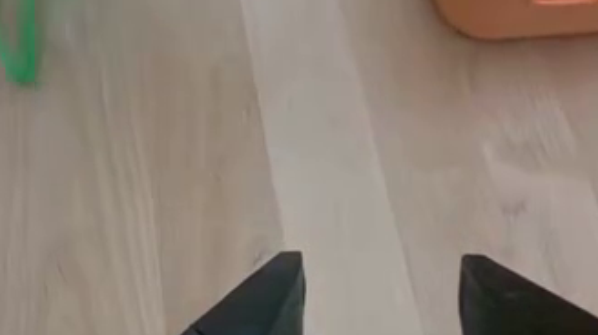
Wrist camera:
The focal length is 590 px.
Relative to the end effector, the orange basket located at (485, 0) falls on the right.
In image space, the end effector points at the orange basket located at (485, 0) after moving up.
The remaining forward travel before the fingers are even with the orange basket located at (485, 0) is 16.4 centimetres.
